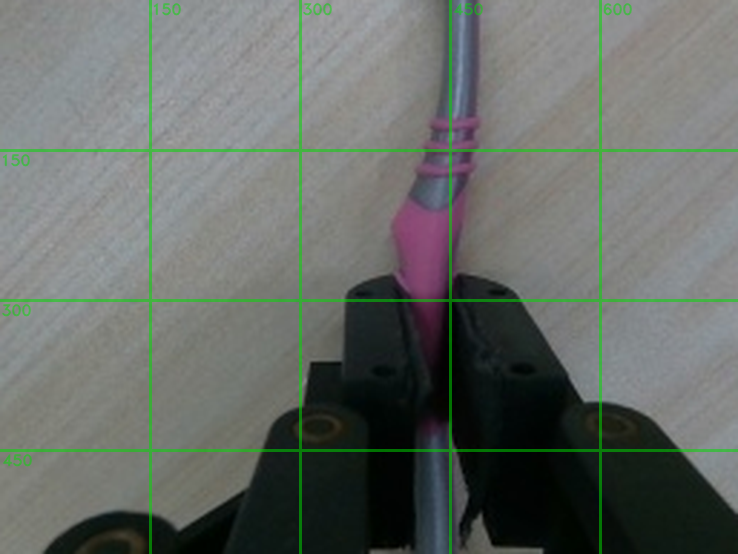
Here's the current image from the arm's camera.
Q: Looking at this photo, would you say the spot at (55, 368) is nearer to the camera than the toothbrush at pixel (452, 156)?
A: No
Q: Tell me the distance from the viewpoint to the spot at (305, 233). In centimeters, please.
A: 10.7 cm
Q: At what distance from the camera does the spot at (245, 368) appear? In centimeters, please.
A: 11.1 cm
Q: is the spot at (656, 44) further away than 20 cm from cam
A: No
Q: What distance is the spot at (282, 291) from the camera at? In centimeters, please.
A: 10.8 cm
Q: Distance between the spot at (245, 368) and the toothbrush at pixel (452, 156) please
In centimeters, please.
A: 5.3 cm
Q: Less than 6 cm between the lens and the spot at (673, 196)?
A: No
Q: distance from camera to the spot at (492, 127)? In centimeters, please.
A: 10.4 cm
